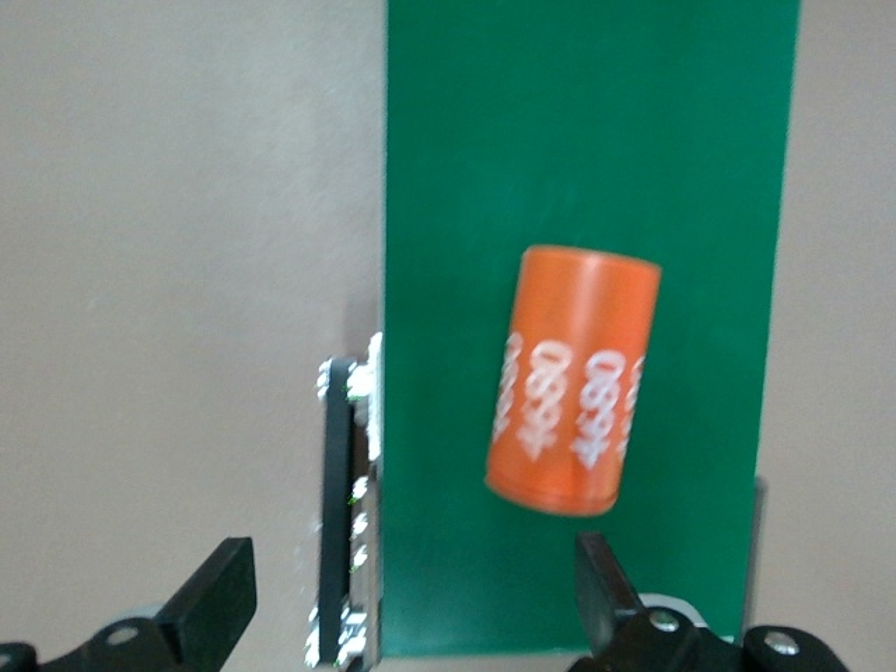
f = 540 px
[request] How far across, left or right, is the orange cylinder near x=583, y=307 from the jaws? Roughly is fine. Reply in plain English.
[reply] The horizontal offset in the image from the tool tip to the orange cylinder near x=583, y=307 is 2 in right.
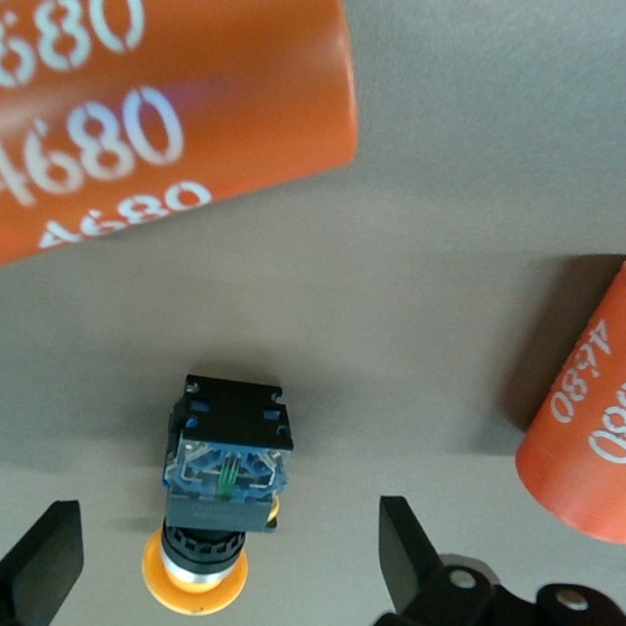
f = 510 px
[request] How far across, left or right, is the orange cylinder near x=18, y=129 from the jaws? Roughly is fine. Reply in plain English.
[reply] The horizontal offset in the image from the tool tip to the orange cylinder near x=18, y=129 is 1 in left.
